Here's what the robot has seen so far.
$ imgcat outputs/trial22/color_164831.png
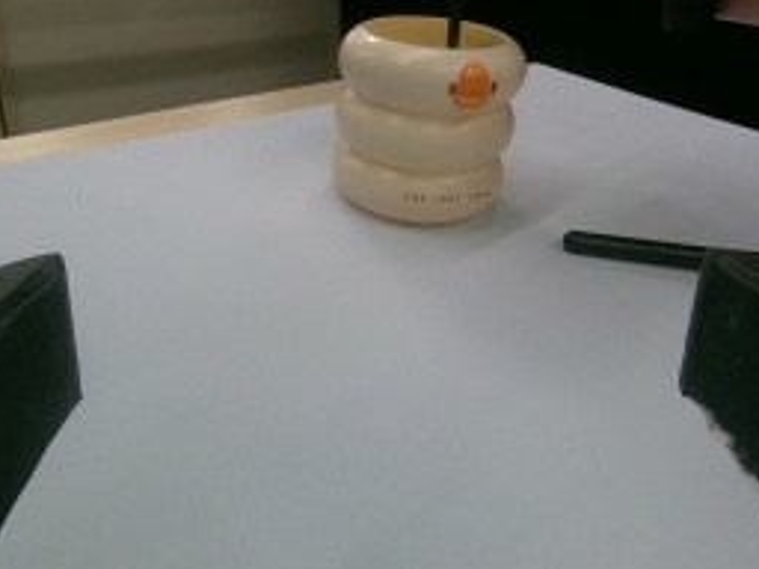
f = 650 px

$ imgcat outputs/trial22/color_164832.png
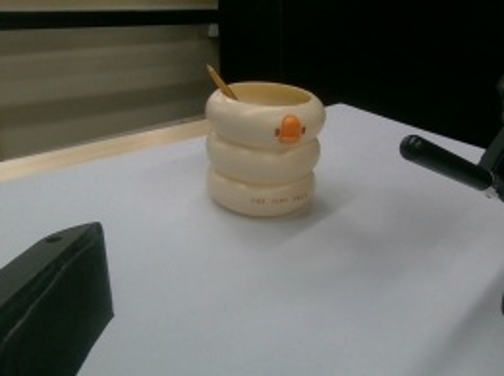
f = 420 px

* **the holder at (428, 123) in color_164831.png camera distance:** 33.5 cm
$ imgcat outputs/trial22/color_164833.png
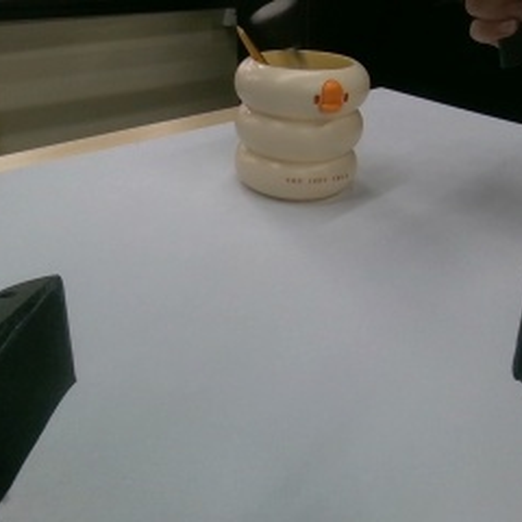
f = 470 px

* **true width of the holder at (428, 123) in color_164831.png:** 9.8 cm
